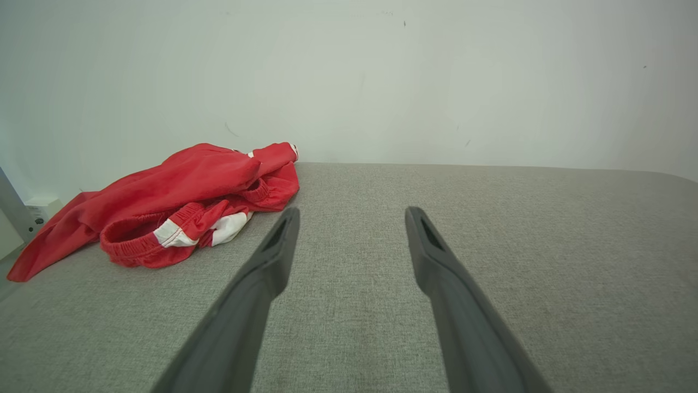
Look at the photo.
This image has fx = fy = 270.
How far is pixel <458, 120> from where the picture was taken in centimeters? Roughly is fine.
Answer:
60
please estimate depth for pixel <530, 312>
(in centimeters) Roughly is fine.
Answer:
20
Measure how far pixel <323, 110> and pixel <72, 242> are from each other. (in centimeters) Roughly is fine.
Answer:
46
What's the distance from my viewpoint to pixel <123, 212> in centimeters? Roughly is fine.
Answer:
28
